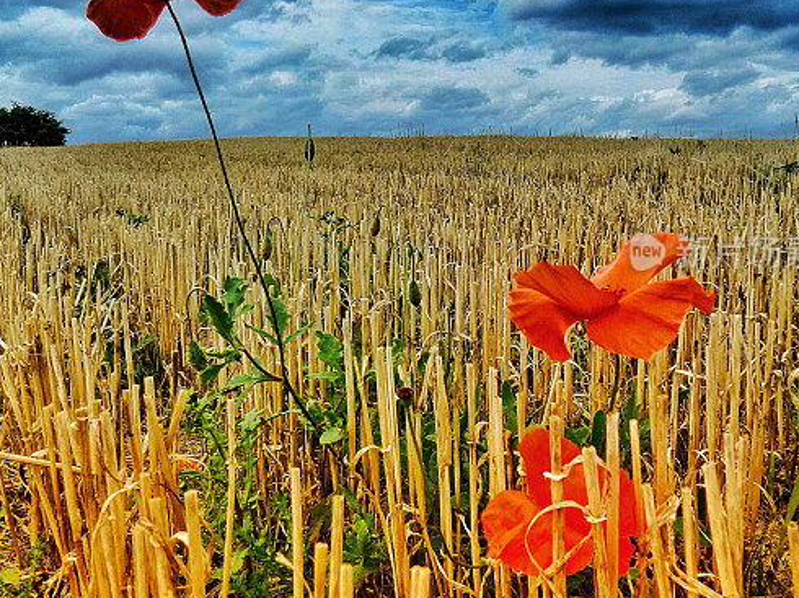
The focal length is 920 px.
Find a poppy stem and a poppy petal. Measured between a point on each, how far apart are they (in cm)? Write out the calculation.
Poppy stem: pixel (245, 237), depth ≈ 44.0 cm
Poppy petal: pixel (649, 316), depth ≈ 34.4 cm
Difference across the image ≈ 17.3 cm
Depth difference = 44.0 − 34.4 = 9.6 cm
Total distance = √(difference across the image² + depth difference²) = √(17.3² + 9.6²) = 19.8 cm
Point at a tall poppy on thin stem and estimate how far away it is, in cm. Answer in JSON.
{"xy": [145, 13], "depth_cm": 38.8}
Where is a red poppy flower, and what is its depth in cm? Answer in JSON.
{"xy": [609, 300], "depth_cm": 34.7}
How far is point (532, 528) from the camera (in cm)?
34.3
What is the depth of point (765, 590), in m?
0.513
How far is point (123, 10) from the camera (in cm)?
38.4
